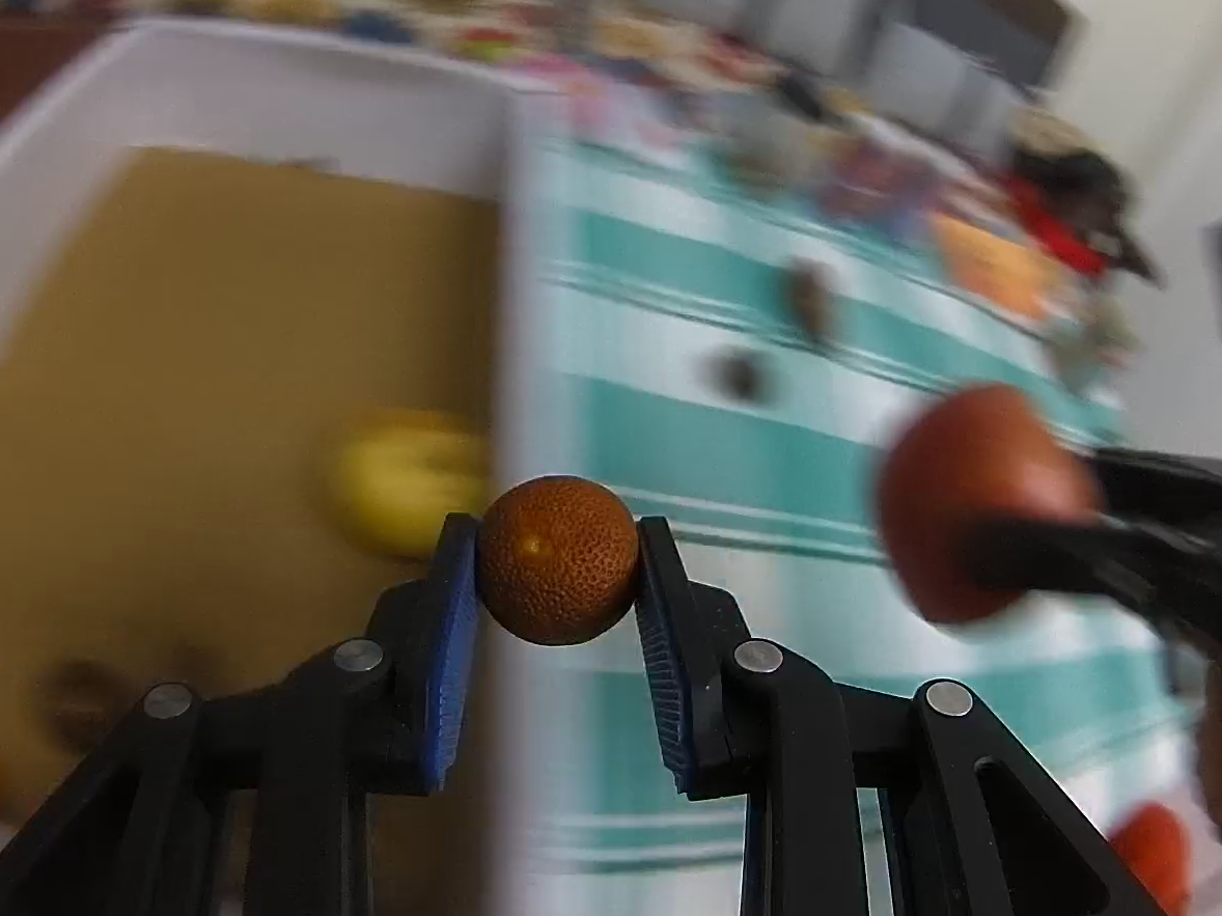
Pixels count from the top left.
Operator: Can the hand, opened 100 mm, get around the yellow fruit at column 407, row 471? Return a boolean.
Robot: true
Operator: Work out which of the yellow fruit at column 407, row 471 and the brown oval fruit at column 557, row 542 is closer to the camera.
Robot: the brown oval fruit
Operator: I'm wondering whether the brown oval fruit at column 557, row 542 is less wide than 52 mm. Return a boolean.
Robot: true
